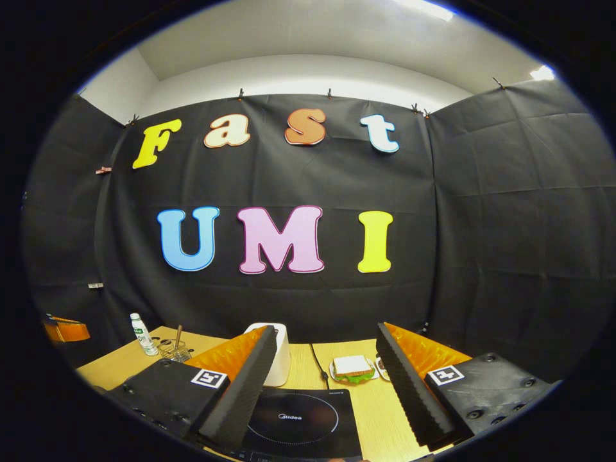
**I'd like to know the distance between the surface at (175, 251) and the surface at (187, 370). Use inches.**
36.4

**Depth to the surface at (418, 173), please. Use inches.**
36.6

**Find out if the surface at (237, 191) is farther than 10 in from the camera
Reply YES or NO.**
YES

